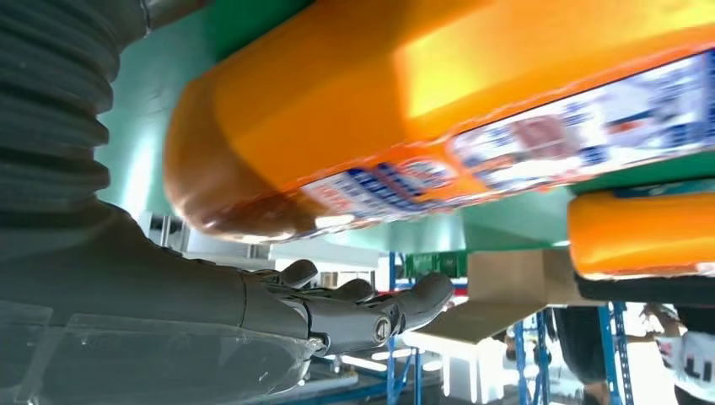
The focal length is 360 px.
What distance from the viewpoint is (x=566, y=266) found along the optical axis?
0.76 meters
